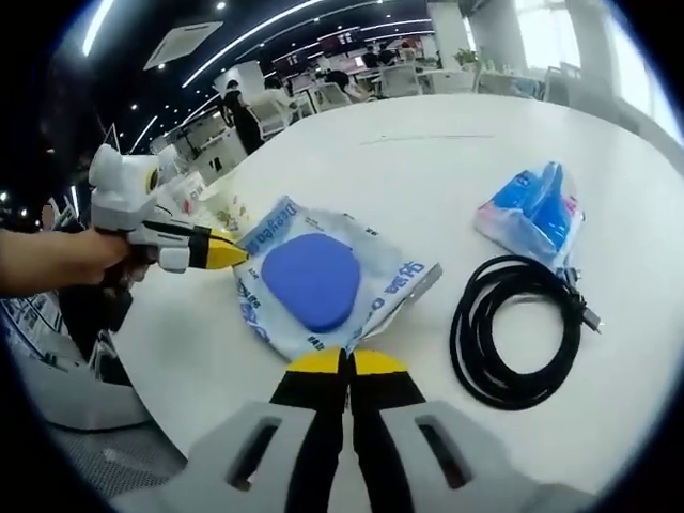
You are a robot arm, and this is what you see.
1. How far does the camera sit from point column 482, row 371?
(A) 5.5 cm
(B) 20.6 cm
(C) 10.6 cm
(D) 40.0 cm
(C)
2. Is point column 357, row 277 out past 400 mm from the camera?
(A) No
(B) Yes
(A)
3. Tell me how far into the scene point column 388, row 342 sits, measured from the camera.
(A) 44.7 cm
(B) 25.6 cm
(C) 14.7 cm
(C)
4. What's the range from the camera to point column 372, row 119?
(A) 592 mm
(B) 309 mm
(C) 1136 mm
(A)
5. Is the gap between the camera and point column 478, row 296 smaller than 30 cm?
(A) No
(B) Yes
(B)
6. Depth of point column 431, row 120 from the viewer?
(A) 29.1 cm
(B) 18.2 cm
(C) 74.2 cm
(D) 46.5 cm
(D)
